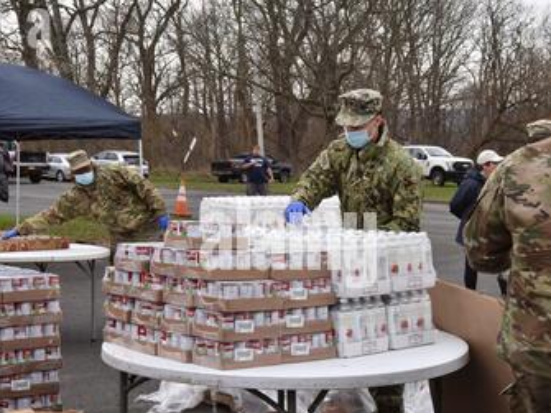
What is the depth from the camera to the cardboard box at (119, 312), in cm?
363.3
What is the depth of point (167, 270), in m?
3.377
